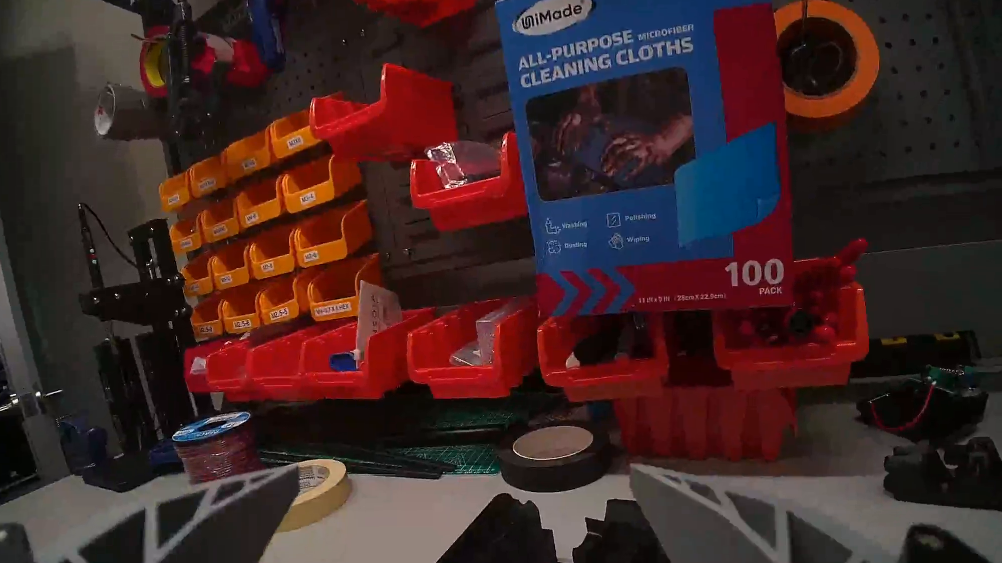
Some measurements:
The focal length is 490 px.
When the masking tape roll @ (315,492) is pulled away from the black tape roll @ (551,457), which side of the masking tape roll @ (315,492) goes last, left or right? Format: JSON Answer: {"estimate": "right"}
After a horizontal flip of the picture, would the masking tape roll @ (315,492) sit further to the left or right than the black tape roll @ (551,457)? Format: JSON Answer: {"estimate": "right"}
